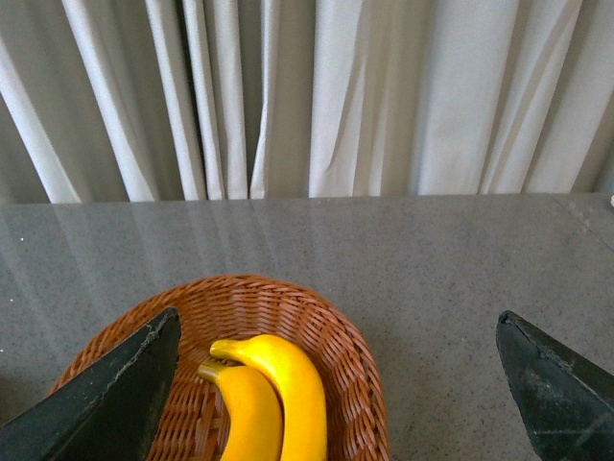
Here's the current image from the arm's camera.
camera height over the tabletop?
It's 31.4 cm up.
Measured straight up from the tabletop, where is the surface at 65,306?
Its height is 0.0 cm.
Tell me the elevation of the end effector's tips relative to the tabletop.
I'd estimate 23.9 cm.
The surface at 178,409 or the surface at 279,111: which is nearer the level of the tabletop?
It's the surface at 178,409.
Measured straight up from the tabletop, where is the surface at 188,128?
It's 12.7 cm up.
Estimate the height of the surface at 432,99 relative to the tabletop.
Its height is 16.5 cm.
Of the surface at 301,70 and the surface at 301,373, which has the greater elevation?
It's the surface at 301,70.
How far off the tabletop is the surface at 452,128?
It's 12.3 cm up.
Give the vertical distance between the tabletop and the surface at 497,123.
It's 13.1 cm up.
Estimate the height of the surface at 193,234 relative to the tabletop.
It's 0.0 cm up.
